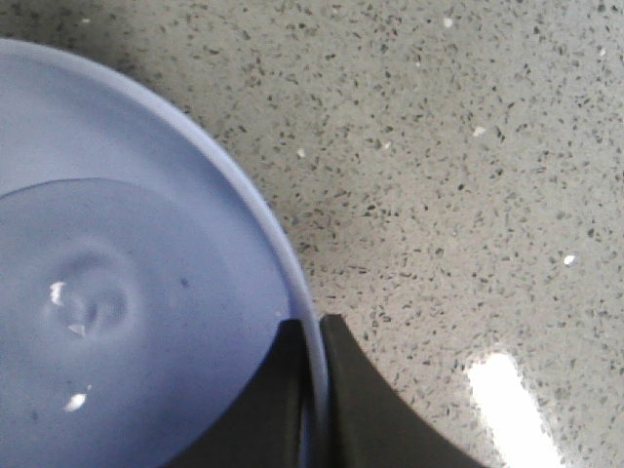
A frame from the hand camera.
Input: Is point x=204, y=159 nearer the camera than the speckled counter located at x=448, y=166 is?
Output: yes
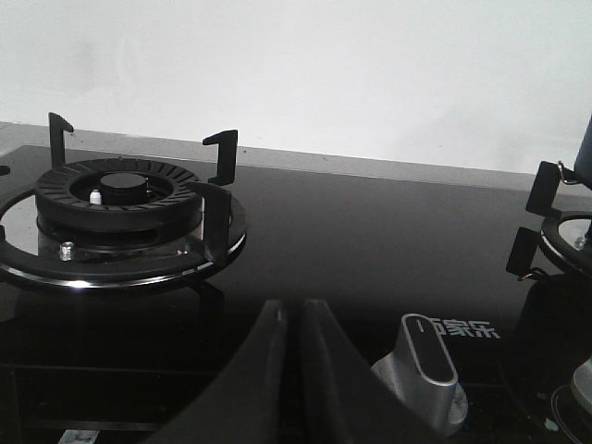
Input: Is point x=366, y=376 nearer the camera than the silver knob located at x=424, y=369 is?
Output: yes
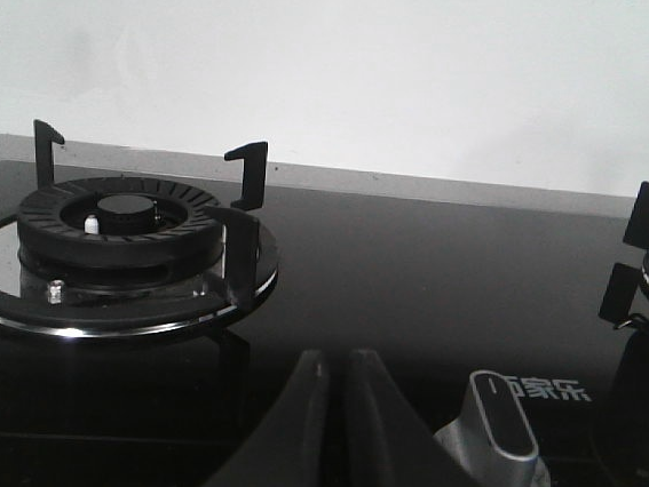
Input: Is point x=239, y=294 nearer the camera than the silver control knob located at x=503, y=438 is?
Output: no
